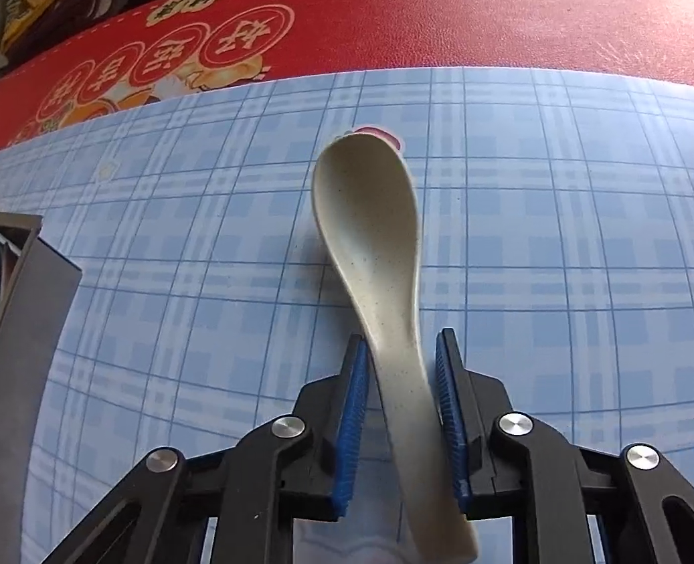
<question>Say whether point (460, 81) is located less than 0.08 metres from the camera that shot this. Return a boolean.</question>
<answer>false</answer>
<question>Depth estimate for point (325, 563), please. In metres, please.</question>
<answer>0.107 metres</answer>
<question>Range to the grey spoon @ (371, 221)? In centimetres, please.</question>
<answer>13.8 centimetres</answer>
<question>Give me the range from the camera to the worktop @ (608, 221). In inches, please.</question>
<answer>5.1 inches</answer>
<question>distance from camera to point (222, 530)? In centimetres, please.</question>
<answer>5.5 centimetres</answer>
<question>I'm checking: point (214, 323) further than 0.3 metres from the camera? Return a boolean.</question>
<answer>false</answer>
